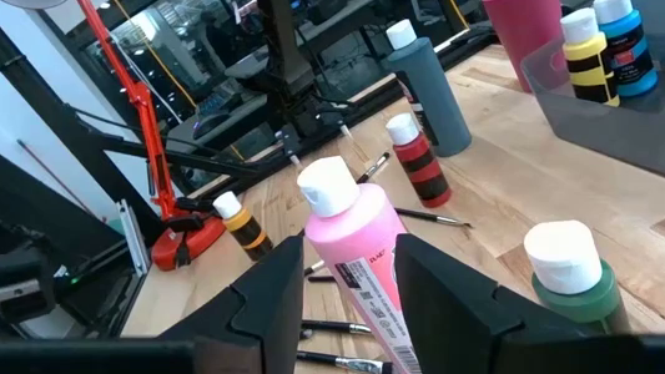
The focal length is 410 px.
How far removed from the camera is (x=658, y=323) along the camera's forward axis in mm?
231

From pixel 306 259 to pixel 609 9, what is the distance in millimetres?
388

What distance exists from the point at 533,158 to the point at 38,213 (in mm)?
3330

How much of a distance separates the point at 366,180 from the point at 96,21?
1.616ft

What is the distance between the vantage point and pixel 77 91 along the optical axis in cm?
306.2

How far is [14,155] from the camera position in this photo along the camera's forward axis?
2.97 metres

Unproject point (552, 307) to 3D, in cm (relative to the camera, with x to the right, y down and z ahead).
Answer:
(9.7, 5.3, 18.3)

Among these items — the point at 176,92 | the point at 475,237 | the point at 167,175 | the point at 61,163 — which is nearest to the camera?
the point at 475,237

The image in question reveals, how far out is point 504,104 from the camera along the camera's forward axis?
0.53 m

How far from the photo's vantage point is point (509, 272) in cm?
31.0

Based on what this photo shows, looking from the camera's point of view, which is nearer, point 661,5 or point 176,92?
point 661,5

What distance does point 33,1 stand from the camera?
59.1cm

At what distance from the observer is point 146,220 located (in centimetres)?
74.9

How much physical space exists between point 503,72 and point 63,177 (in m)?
3.54

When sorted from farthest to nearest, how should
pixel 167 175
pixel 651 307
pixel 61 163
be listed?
pixel 61 163
pixel 167 175
pixel 651 307

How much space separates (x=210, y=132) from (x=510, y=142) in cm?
92.0

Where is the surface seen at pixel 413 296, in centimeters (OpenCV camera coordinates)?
(1.8, 2.4, 9.1)

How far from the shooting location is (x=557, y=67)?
1.406 feet

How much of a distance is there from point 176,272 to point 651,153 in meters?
0.60

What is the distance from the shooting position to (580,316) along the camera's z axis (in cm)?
17.5

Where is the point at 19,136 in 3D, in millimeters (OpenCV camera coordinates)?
(-2422, -390, 2990)

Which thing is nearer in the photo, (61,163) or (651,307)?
(651,307)

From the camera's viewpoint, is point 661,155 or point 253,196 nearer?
point 661,155
